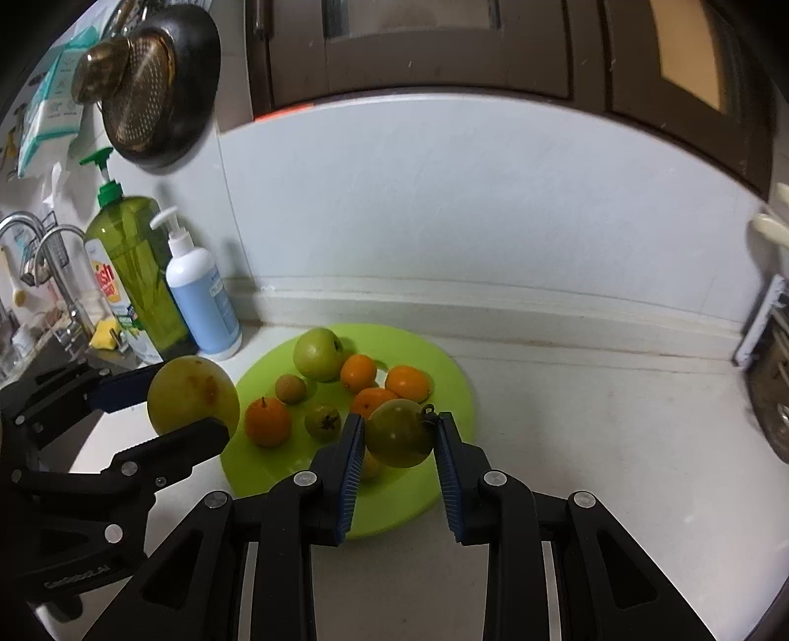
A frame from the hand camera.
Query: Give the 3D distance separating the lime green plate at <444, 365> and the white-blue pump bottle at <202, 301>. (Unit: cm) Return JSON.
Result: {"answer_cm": 25.6}
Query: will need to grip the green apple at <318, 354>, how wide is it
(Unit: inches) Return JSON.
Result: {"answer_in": 1.9}
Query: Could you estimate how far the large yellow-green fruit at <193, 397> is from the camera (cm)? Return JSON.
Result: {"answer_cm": 10.6}
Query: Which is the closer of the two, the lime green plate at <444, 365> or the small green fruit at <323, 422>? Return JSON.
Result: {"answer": "small green fruit"}
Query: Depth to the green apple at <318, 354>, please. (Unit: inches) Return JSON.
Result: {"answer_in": 10.3}
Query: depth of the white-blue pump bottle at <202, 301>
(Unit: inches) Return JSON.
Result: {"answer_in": 10.7}
